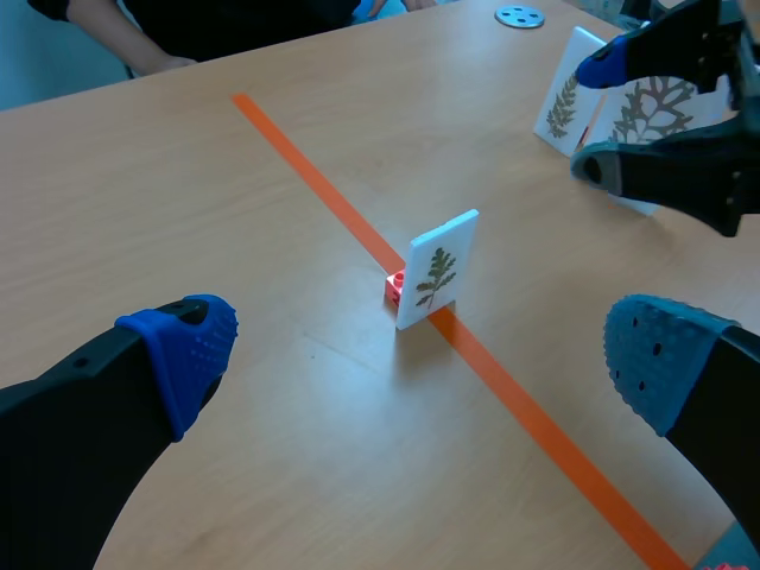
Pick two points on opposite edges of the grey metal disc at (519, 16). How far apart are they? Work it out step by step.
Physical size ~ 8.0 cm
Edges: (495, 16), (544, 16)
Apparent size = 544 - 495 = 49 px
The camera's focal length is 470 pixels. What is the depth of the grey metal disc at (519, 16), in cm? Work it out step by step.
Distance from the camera = focal length * physical size / apparent size = 470 * 8.0 / 49 = 76.7 cm
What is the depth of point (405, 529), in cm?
27.1
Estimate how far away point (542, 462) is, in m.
0.299
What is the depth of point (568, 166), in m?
0.495
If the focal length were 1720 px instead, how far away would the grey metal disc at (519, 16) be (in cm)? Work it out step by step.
Distance from the camera = focal length * physical size / apparent size = 1720 * 8.0 / 49 = 280.8 cm
